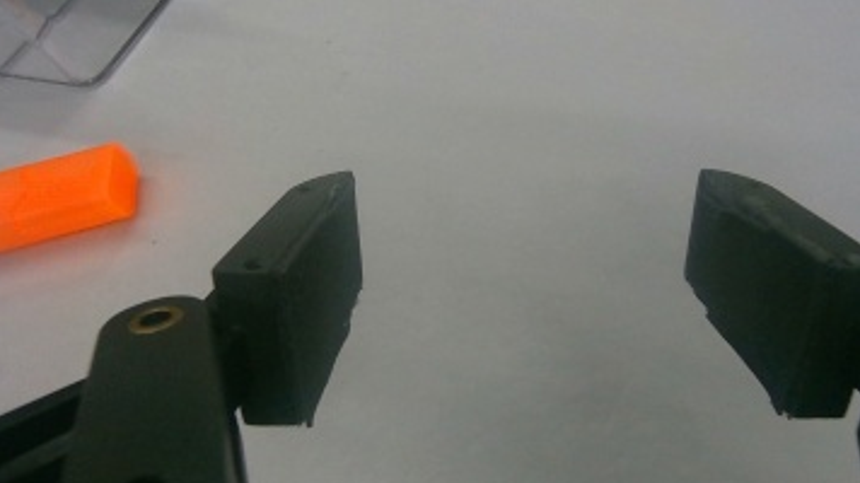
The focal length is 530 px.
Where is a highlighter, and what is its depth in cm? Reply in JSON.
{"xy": [51, 196], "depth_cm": 14.9}
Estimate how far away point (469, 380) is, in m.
0.130
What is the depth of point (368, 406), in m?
0.128
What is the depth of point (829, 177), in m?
0.154
